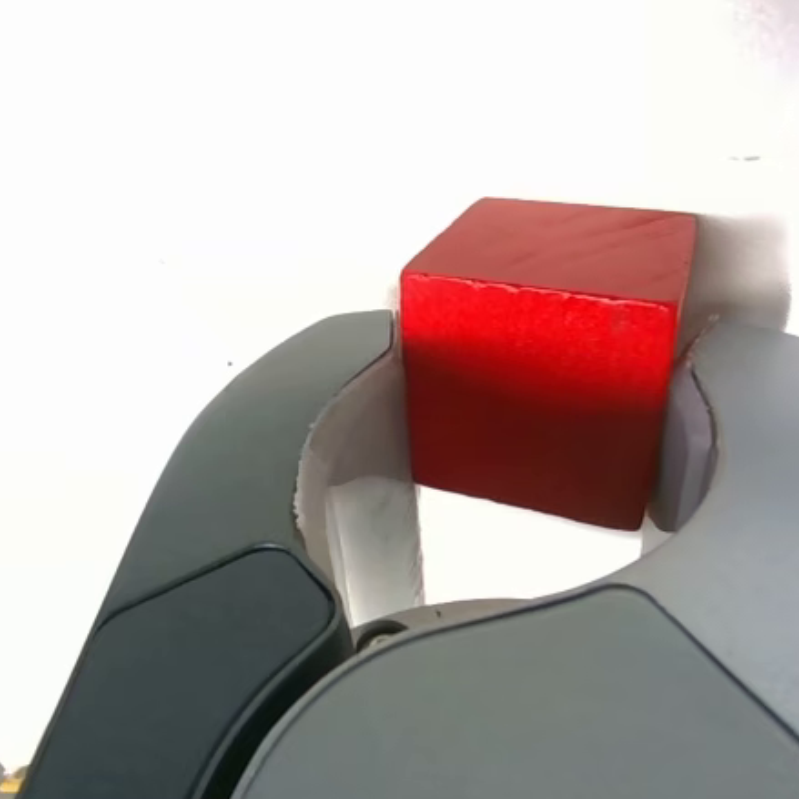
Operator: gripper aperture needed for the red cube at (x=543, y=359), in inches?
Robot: I'd say 1.6in.
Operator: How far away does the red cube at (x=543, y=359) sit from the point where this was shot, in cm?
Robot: 10.2cm.
